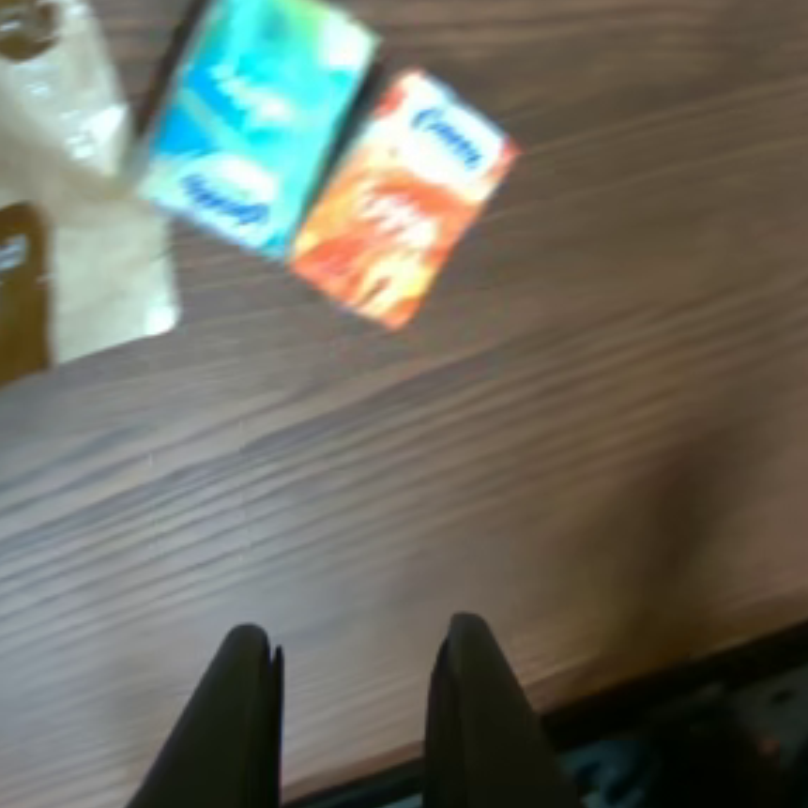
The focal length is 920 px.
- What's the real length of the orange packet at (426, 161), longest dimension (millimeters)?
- 75 millimeters
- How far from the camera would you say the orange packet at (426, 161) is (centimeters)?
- 29.1 centimeters
